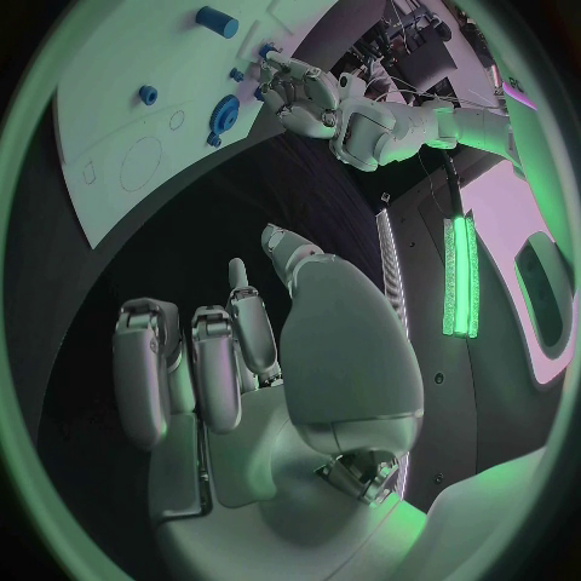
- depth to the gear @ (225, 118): 19.5 centimeters
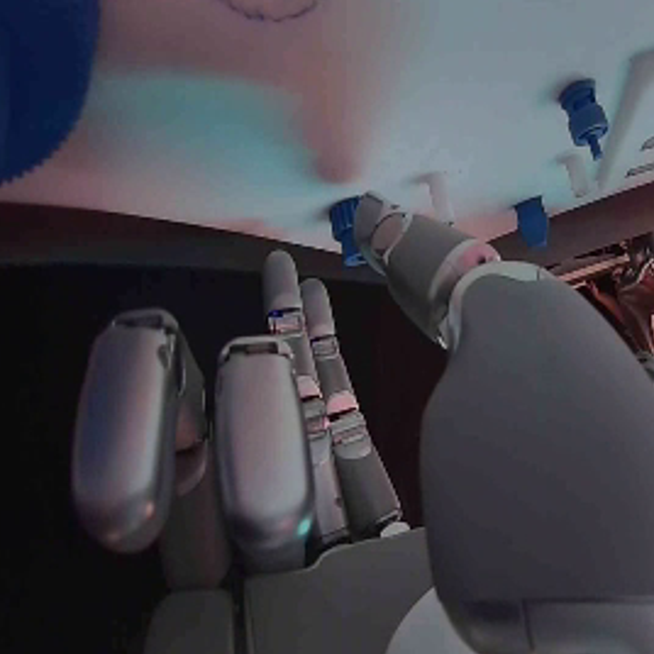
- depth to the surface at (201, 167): 9.5 centimeters
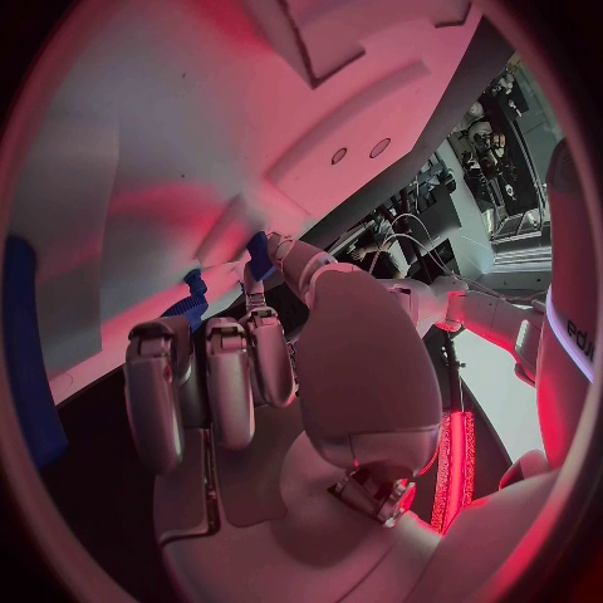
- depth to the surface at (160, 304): 11.3 centimeters
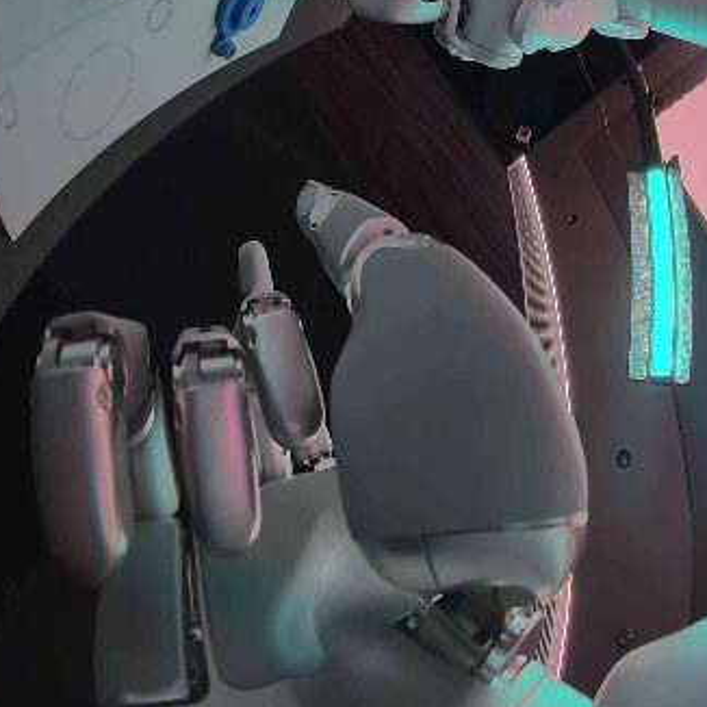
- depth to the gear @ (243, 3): 16.8 centimeters
